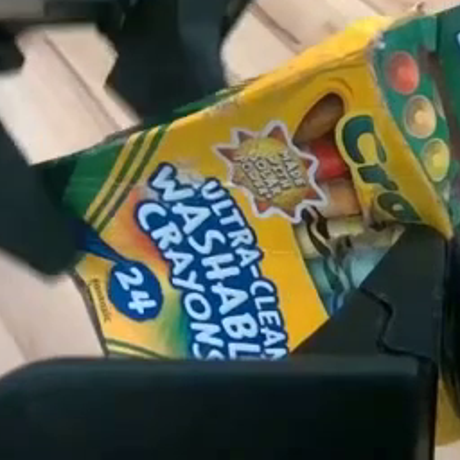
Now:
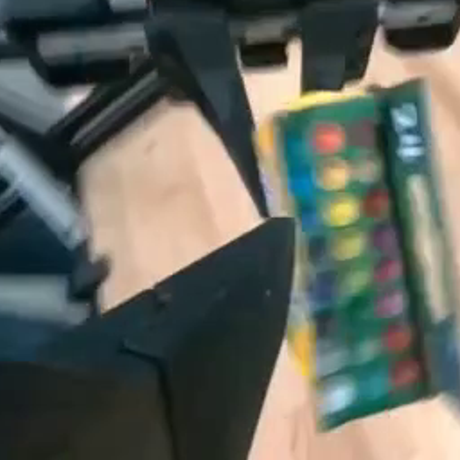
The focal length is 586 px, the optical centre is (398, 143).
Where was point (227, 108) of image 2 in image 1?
moved
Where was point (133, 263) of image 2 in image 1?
out of view
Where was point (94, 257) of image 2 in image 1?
out of view
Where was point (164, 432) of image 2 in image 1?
on the gripper
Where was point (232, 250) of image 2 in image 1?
on the gripper
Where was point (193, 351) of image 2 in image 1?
on the gripper
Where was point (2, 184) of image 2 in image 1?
out of view
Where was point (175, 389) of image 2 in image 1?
on the gripper
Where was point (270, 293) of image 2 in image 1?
on the gripper
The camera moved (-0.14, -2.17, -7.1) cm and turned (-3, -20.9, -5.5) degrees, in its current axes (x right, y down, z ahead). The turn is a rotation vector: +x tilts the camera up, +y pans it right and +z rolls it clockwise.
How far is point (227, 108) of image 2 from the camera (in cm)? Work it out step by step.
Same point in image 1: it moved, so can't triangulate
Depth by eye ~ 21.4 cm
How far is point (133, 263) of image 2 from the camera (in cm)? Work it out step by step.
Same point in image 1: out of view, so can't triangulate
Depth by eye ~ 60.3 cm
